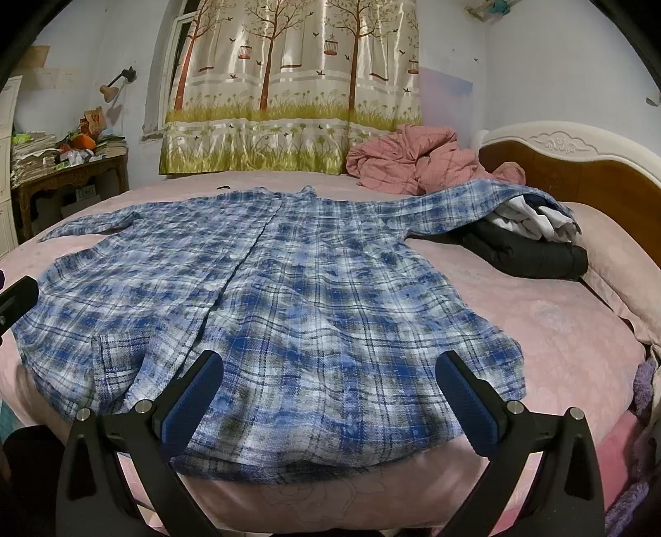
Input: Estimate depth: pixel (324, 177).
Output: 1216 mm
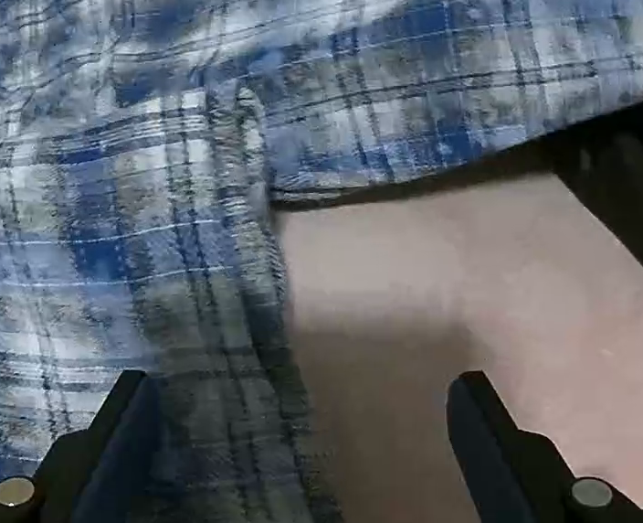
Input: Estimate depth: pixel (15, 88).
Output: 226 mm
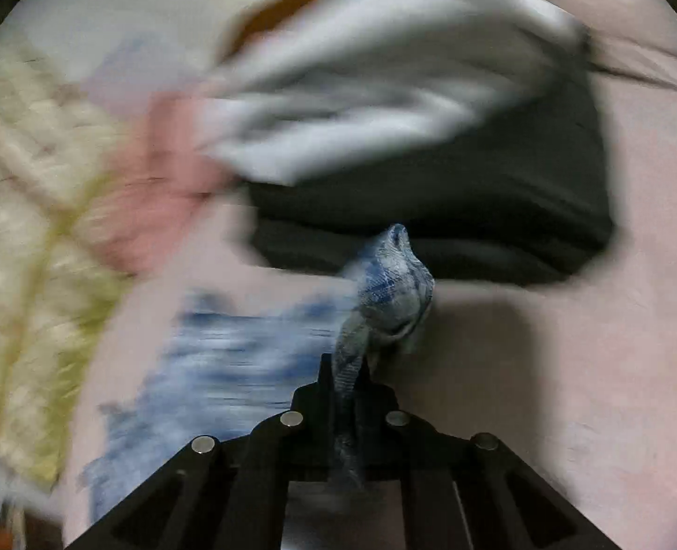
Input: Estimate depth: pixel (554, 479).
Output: 62 mm
